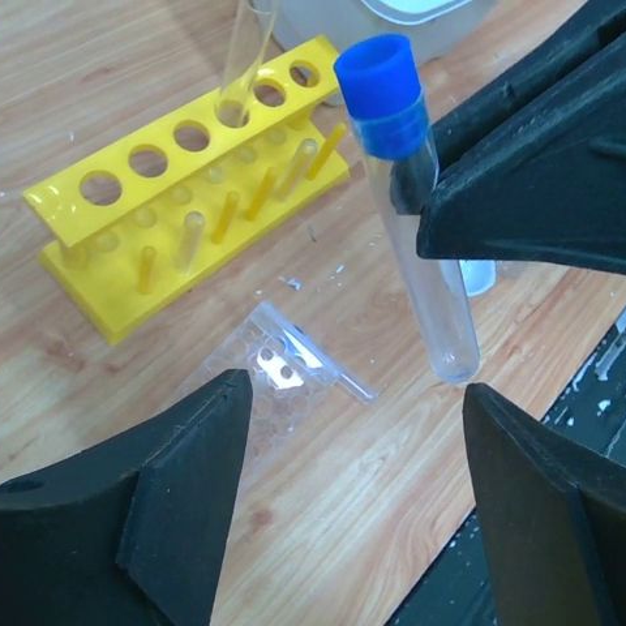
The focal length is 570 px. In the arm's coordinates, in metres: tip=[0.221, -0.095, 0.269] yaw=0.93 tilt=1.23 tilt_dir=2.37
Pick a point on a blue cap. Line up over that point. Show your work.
Blue cap: at (376, 64)
Spot straight below the gripper: (225, 463)
Error right in the image ≈ -0.024 m (as if seen from straight overhead; perspective puts the point's pixel right of the landing spot)
Error up in the image ≈ 0.031 m
Image right, in the arm's axes = (cos(yaw), sin(yaw)) = (cos(0.93), sin(0.93)) = (0.598, 0.802)
Image up, in the arm's axes = (-sin(yaw), cos(yaw)) = (-0.802, 0.598)
Move = error right × image right + error up × image up = -0.024 × (0.598, 0.802) + 0.031 × (-0.802, 0.598) = (-0.039, -0.001) m
Target = tip + move = (0.221, -0.095) + (-0.039, -0.001) = (0.182, -0.096) m
Length of the move = √((-0.039)² + (-0.001)²) = 0.039 m
Lined up to begin with (within 0.02 m)? 0.039 ≥ 0.02, so no
